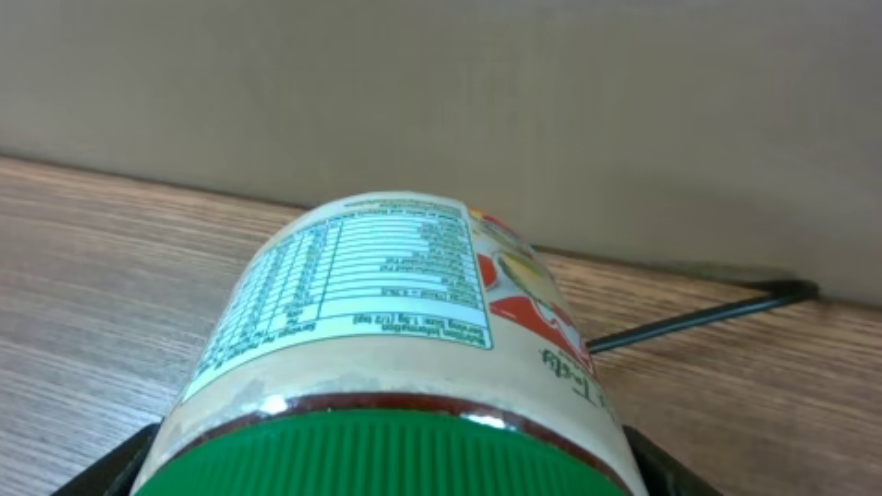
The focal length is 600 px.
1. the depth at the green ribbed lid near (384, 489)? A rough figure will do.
0.06 m.
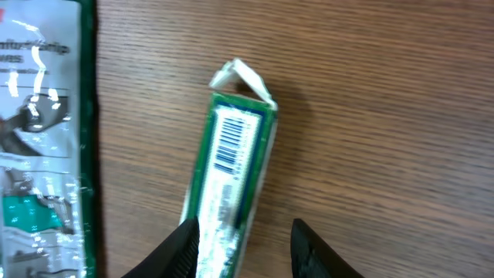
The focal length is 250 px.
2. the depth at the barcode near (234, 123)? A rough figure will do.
0.11 m.
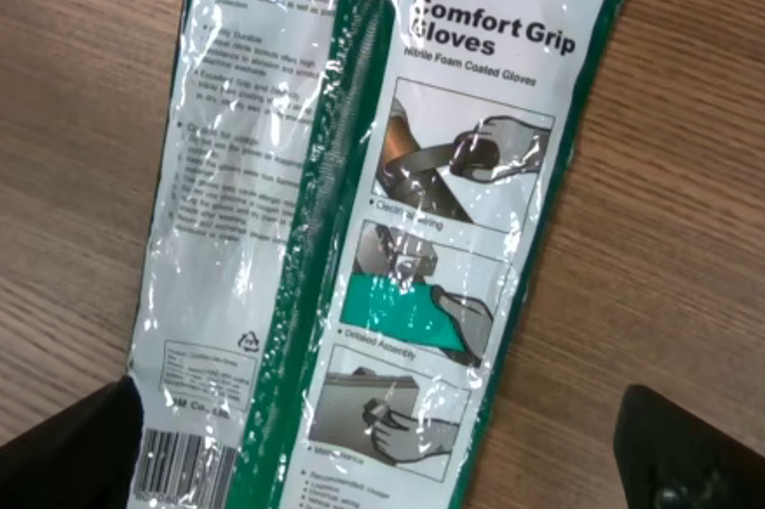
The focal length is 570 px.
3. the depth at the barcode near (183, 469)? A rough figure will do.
0.21 m.
